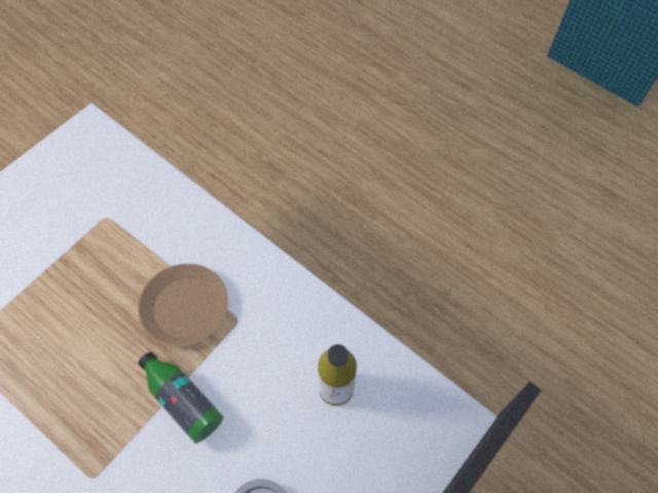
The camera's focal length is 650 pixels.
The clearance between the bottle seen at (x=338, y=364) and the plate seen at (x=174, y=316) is 19.6 centimeters.
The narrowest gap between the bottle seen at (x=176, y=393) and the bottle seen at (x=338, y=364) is 15.9 centimeters.
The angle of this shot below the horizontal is 62°.
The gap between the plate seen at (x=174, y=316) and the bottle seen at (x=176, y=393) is 2.3 centimeters.
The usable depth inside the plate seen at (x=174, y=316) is 1.7 centimeters.
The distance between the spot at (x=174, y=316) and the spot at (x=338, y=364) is 36.3 centimeters.
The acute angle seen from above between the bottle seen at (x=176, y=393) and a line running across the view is 45°.
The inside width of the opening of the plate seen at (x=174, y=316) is 15.2 centimeters.
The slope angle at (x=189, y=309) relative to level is 0°.
